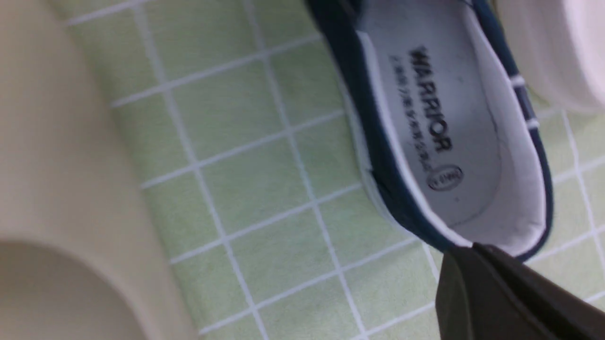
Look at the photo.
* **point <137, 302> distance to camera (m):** 0.167
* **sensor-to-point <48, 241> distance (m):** 0.138
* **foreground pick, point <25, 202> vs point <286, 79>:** point <25, 202>
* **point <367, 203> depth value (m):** 0.225
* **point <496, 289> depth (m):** 0.096
